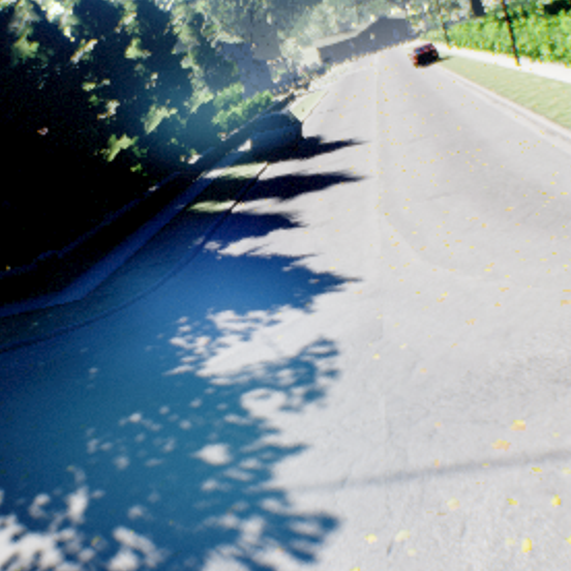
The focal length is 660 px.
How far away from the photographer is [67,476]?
7.54m

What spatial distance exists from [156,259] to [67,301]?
2.37 m

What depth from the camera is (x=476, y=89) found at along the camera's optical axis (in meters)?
29.0

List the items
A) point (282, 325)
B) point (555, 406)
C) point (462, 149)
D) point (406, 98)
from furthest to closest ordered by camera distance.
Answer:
point (406, 98)
point (462, 149)
point (282, 325)
point (555, 406)

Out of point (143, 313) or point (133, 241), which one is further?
point (133, 241)

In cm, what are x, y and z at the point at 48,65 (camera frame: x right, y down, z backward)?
(-772, -719, -2007)

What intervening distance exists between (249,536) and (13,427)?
189 inches

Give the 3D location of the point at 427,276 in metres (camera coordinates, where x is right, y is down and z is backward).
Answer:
(2.04, -0.21, -10.16)

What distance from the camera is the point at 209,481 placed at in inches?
265

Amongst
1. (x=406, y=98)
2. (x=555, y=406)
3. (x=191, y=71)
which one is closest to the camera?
(x=555, y=406)

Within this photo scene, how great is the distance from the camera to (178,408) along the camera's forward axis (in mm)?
8350

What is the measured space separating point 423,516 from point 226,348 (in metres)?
4.65

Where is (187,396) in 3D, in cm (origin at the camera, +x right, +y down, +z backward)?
(-129, 135, -861)

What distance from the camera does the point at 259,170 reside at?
80.7 feet

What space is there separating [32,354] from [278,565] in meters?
7.97

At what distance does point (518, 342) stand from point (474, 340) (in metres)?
0.48

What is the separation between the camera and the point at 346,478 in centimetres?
623

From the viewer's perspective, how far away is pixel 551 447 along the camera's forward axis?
5.91 metres

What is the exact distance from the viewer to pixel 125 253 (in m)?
17.6

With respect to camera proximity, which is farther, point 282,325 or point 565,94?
point 565,94

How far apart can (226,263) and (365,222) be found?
3.02 metres

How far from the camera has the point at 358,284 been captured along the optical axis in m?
10.6

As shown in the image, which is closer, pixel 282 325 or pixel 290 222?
pixel 282 325
